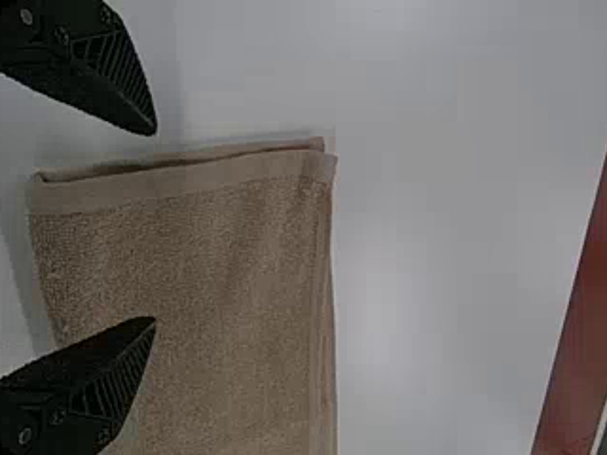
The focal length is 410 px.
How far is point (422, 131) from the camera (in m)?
0.29
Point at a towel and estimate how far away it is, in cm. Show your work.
Position in the image: (215, 275)
Opposite edges: (42, 296), (331, 296)
Size in the image = 331 - 42 = 289 px
Actual size ~ 17.2 cm
Distance = focal length * actual size / size in the image = 410 * 17.2 / 289 = 24.4 cm
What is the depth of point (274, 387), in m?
0.30
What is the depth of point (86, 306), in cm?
20.8
